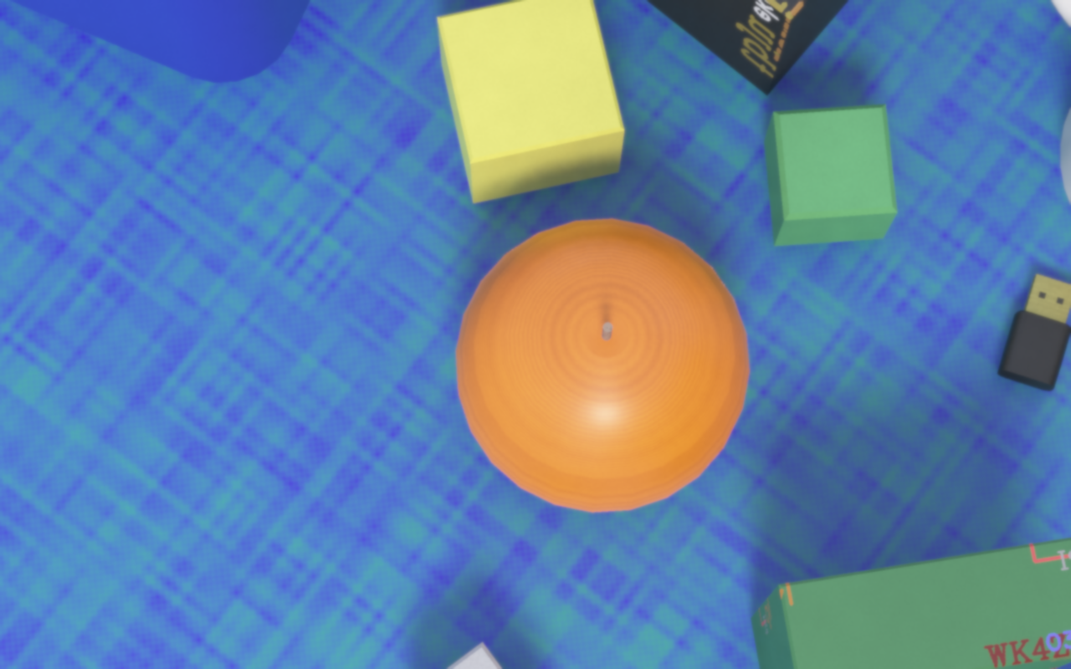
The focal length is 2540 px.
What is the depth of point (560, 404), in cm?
65.0
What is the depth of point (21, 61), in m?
0.74
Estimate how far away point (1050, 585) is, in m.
0.63
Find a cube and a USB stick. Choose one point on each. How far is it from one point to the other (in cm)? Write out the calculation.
Cube: at (830, 175), depth ~ 70.1 cm
USB stick: at (1038, 335), depth ~ 71.5 cm
Offset across the image ~ 7.5 cm
Depth offset = 71.5 - 70.1 = 1.4 cm
Distance = sqrt(offset across the image**2 + depth offset**2) = sqrt(7.5**2 + 1.4**2) = 7.6 cm
